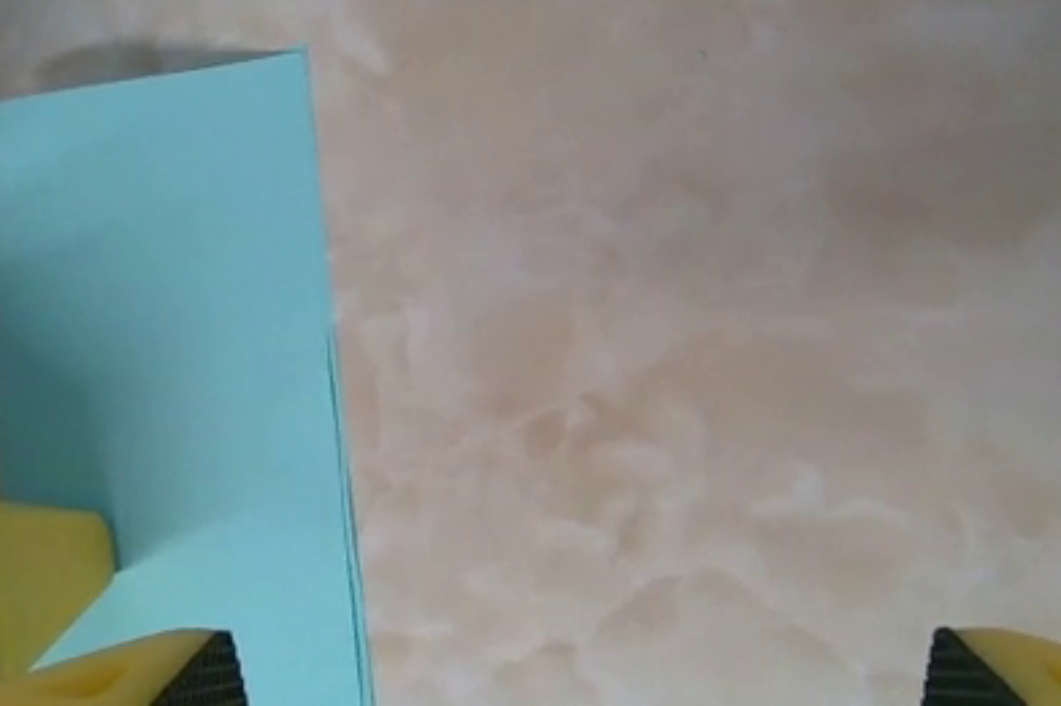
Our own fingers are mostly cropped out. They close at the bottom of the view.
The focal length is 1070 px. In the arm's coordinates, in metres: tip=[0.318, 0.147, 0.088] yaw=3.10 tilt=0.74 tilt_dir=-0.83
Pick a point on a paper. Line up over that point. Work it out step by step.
Paper: at (147, 269)
Going straight down, the gripper lands at: (865, 534)
Error right in the picture: about -0.167 m
Error up in the picture: about 0.046 m
Picture right, in the arm's axes = (cos(yaw), sin(yaw)) = (cos(3.10), sin(3.10)) = (-0.999, 0.042)
Picture up, in the arm's axes = (-sin(yaw), cos(yaw)) = (-0.042, -0.999)
Move = error right * picture right + error up * picture up = -0.167 * (-0.999, 0.042) + 0.046 * (-0.042, -0.999) = (0.165, -0.053) m
Goal = tip + move = (0.318, 0.147) + (0.165, -0.053) = (0.483, 0.094) m
Distance to move = sqrt(0.165^2 + (-0.053)^2) = 0.173 m
Lined up before the move (within 0.02 m)? 0.173 >= 0.02, so no
